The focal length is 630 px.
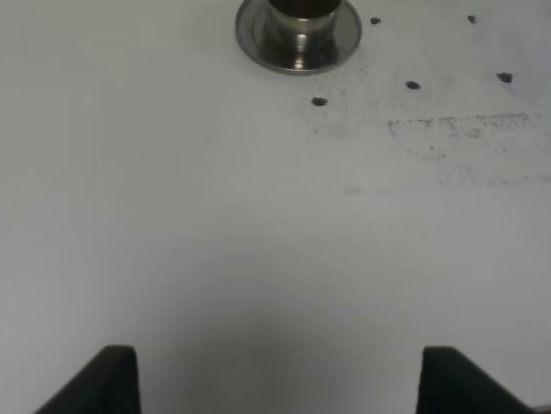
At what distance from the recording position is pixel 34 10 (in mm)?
476

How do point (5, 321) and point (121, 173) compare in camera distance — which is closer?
point (5, 321)

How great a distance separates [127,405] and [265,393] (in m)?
0.235

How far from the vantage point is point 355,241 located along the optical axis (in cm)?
38.9

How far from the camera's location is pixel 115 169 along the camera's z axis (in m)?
0.404

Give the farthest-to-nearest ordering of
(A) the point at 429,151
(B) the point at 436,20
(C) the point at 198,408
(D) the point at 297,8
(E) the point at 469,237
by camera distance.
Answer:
(B) the point at 436,20 → (D) the point at 297,8 → (A) the point at 429,151 → (E) the point at 469,237 → (C) the point at 198,408

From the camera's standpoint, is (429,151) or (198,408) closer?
(198,408)

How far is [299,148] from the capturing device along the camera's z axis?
1.392 ft

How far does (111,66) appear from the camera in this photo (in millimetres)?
452

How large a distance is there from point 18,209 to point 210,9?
8.45 inches

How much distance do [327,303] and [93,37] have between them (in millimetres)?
264

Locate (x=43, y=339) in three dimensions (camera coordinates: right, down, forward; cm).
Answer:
(-12.6, 7.2, 34.1)

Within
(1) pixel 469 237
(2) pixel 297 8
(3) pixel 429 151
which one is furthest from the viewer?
(2) pixel 297 8

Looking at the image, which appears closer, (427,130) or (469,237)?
(469,237)

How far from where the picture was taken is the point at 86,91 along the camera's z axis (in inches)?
17.24

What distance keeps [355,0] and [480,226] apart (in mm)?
217

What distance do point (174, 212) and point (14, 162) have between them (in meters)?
0.109

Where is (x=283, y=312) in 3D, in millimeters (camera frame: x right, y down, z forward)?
(5, 60, 360)

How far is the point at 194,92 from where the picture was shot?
44.5cm

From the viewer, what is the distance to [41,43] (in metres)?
0.459

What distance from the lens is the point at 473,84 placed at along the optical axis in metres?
0.467

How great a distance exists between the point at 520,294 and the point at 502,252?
2.8 centimetres

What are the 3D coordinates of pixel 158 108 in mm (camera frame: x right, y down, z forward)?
(-80, -67, 434)
